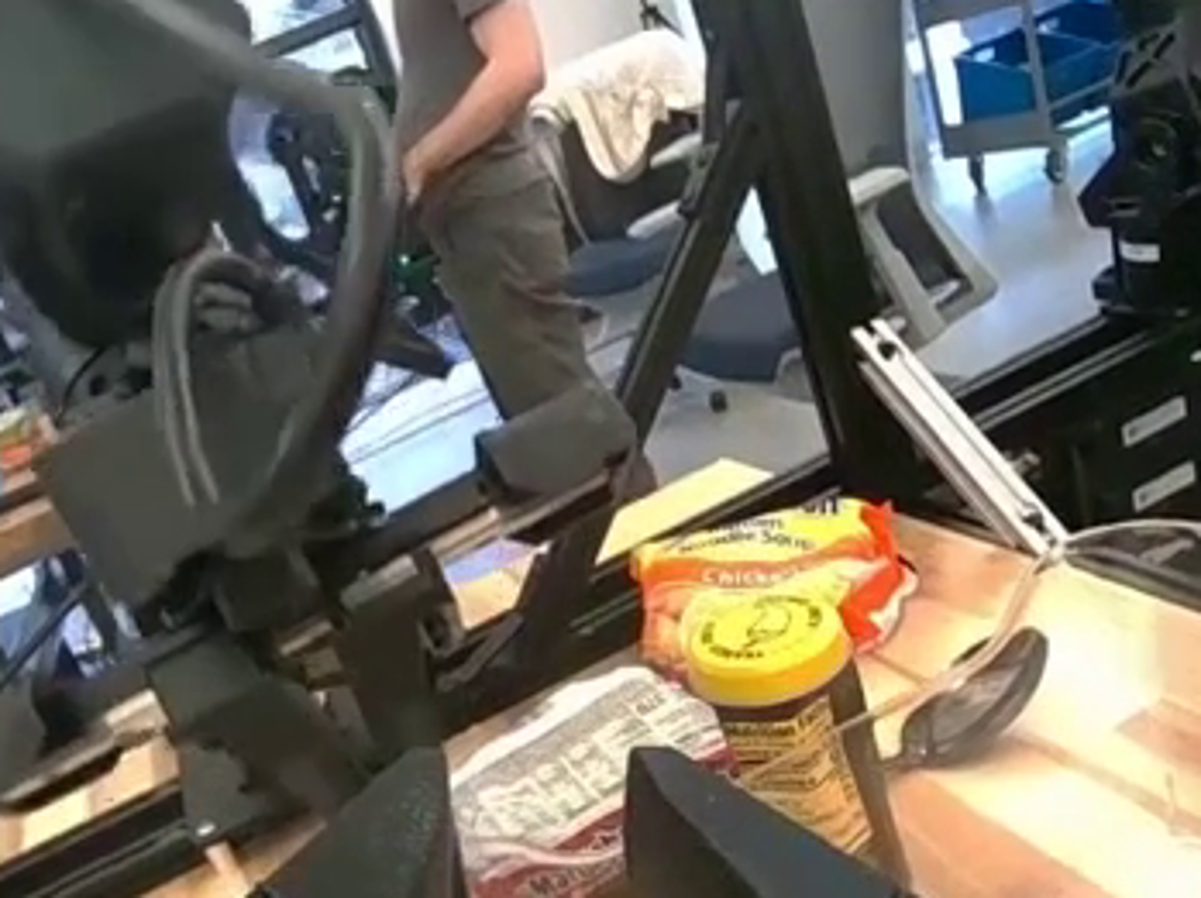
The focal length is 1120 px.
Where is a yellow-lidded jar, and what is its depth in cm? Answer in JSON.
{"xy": [776, 679], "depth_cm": 33.4}
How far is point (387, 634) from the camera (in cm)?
25.1
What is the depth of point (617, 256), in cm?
355.2
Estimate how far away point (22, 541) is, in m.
1.730
